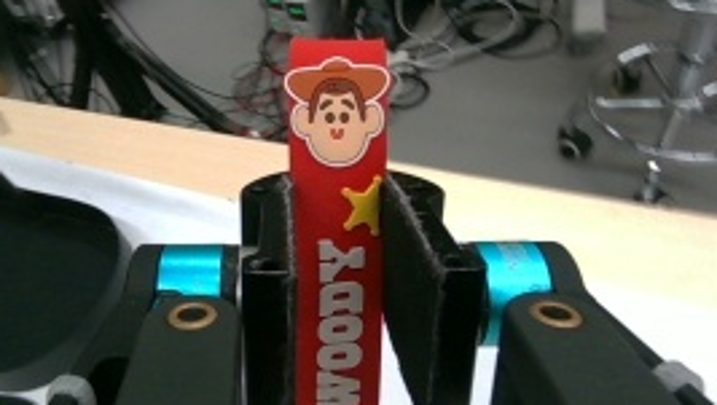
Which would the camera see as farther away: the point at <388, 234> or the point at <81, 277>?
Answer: the point at <81, 277>
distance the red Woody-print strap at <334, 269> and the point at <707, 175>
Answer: around 1.266 m
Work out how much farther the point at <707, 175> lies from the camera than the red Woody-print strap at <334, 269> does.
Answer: around 1.085 m
